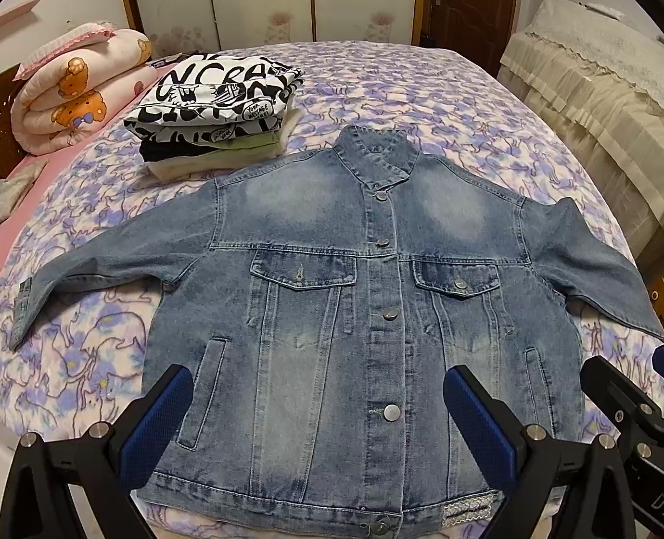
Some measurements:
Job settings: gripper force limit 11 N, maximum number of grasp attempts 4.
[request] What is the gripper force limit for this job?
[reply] The gripper force limit is 11 N.
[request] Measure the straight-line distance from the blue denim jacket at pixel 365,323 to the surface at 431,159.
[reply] 33.3 cm.
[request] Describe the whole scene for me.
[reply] A garment is laid out on a bed with a purple and white floral cover, with a pile of fabric items and rolled bedding with a bear print behind it. Dark gripper parts with blue pads reach in from the bottom of the view. Pale cabinet doors and a brown wooden door are in the background.
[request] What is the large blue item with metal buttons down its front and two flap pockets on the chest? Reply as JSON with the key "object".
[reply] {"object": "denim jacket"}
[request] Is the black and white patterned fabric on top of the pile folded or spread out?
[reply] It is folded.
